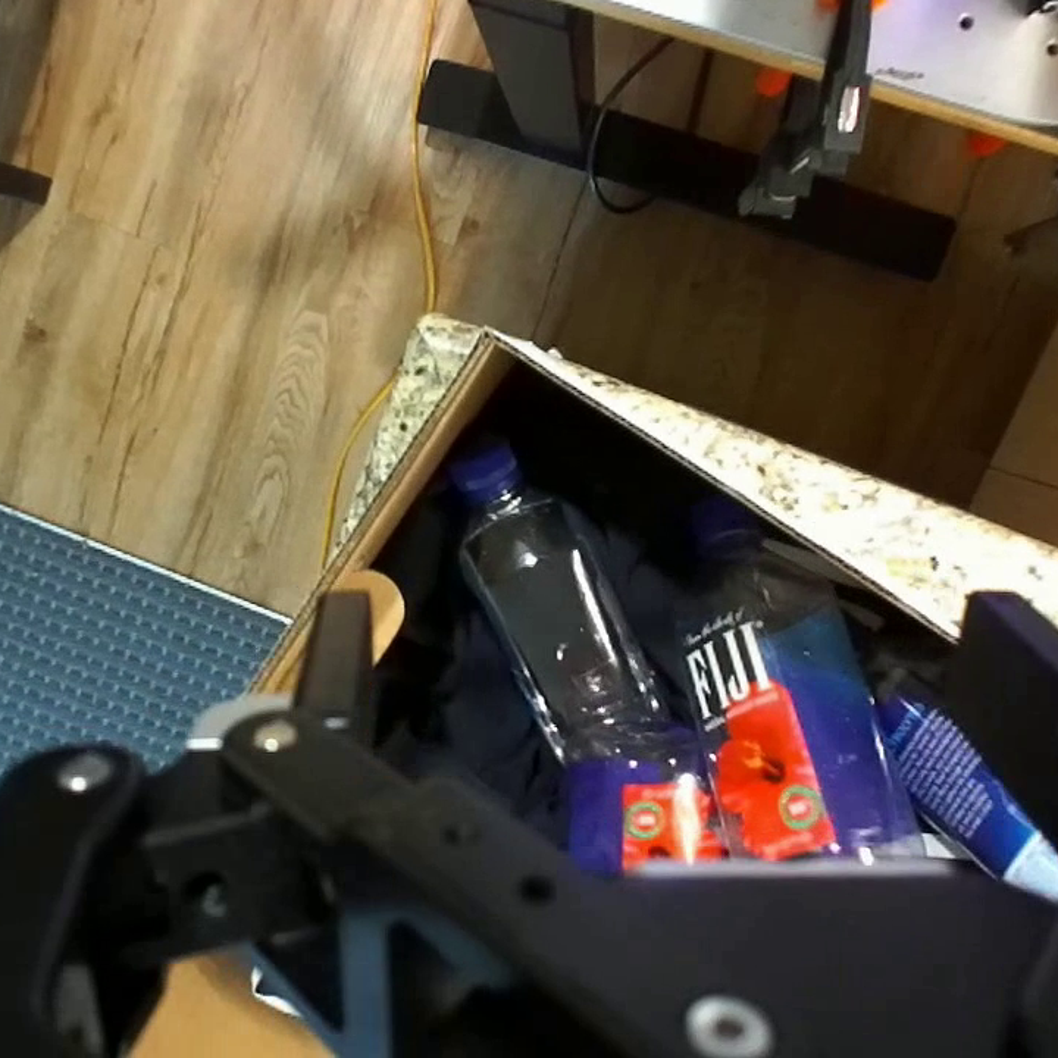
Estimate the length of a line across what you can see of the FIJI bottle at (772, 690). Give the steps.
Real size: about 6.9 cm
Opposite edges: (700, 716), (855, 661)
Apparent size = sqrt((855 - 700)^2 + (716 - 661)^2) = 164 px
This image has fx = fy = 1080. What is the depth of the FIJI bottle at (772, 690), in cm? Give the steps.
Distance from the camera = focal length * real size / apparent size = 1080 * 6.9 / 164 = 45.4 cm
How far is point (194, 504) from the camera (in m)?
1.57
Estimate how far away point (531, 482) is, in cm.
50.5
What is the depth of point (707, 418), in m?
0.61
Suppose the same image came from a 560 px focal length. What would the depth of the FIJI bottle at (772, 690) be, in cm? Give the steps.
Distance from the camera = focal length * real size / apparent size = 560 * 6.9 / 164 = 23.6 cm
